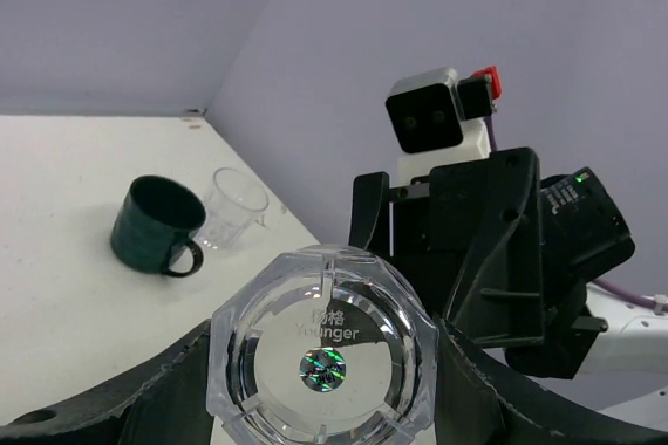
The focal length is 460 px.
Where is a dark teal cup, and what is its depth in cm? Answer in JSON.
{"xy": [163, 225], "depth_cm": 48.9}
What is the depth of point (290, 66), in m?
0.83
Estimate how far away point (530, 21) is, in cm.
64.7
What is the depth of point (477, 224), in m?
0.24
